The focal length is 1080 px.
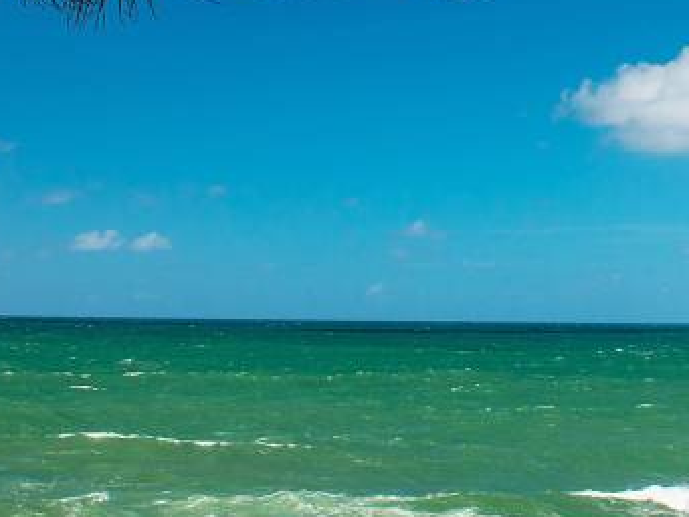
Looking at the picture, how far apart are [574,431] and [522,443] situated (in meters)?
3.96

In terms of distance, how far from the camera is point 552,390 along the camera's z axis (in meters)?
56.4

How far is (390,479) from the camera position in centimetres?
2792

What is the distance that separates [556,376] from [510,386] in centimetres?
988

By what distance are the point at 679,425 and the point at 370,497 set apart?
771 inches

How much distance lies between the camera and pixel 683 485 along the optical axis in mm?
27243

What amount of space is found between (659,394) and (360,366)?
25.2 m

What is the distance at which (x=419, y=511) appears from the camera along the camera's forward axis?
75.2 feet

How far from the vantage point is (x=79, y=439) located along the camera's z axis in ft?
111

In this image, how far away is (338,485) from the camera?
26803 mm

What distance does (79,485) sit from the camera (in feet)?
84.7

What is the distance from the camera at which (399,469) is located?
29570mm

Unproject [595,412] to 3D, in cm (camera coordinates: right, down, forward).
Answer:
(1054, 647, 4458)

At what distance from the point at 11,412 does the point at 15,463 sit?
493 inches

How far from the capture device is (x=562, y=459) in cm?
3177

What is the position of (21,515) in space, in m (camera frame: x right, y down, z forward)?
(-6.36, 5.12, 22.11)

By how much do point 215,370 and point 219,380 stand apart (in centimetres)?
802

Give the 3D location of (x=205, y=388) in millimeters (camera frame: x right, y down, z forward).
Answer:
(-6720, 6409, 53883)
